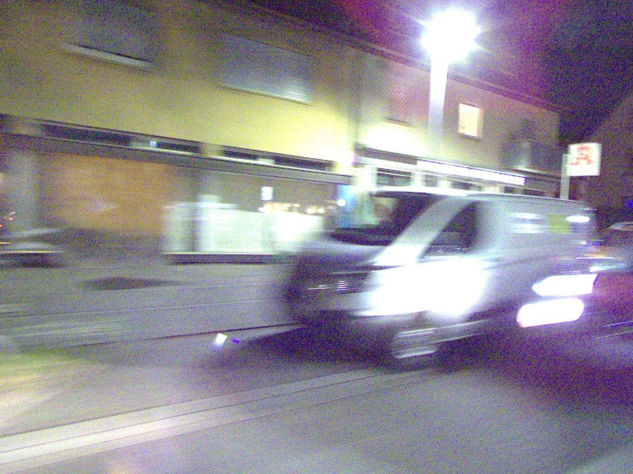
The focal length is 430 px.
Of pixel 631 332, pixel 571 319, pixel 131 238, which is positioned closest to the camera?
pixel 631 332

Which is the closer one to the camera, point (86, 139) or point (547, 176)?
point (86, 139)

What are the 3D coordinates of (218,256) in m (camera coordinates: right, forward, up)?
(-2.65, 11.58, -0.52)

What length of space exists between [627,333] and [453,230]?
221 centimetres

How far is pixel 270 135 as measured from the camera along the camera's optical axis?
12916 mm

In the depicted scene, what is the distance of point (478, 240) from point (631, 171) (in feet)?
107

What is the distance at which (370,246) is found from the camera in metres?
4.56

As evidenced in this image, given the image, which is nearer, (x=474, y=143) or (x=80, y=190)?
(x=80, y=190)

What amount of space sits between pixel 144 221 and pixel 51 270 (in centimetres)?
240

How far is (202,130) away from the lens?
1170 cm

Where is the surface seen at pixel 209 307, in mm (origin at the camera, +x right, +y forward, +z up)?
(-1653, 6570, -1040)

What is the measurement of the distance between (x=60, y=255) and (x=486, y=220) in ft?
29.1

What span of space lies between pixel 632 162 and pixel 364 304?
1369 inches

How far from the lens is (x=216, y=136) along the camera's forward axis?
11.9 meters

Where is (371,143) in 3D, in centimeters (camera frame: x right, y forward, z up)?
(188, 1502, 311)

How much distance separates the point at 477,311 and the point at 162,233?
8.03 m

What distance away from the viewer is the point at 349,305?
427 centimetres

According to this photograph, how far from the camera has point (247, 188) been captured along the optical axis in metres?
12.9

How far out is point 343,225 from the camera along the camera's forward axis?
553 centimetres

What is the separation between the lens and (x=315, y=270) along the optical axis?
4557 mm

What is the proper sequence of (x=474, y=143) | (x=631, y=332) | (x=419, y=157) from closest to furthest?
(x=631, y=332) → (x=419, y=157) → (x=474, y=143)

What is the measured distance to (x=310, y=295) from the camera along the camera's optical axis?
490cm

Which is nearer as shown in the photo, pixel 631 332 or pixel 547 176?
pixel 631 332
